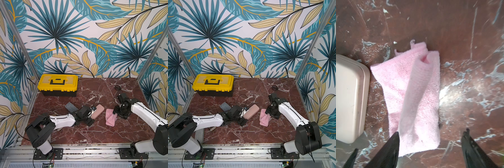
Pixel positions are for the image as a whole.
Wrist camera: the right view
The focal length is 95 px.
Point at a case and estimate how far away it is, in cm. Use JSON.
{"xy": [341, 98], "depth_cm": 15.8}
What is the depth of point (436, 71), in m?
0.141
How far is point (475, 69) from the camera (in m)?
0.143
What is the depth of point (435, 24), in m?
0.131
